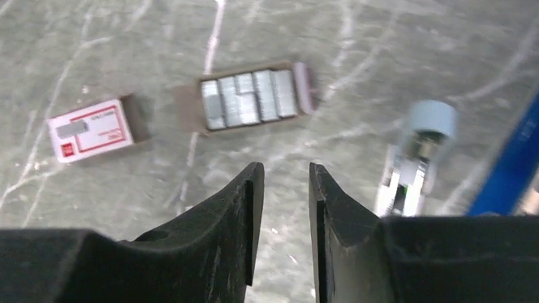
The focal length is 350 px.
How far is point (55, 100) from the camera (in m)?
0.29
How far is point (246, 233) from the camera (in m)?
0.11
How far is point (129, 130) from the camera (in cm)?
25.8
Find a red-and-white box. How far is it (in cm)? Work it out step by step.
Position in the image: (91, 132)
Endpoints: (84, 108), (98, 154)
Apparent size = sqrt((98 - 84)^2 + (154 - 108)^2) = 48 px
True size: about 3.6 cm
Depth = focal length * true size / apparent size = 350 * 3.6 / 48 = 26.2 cm
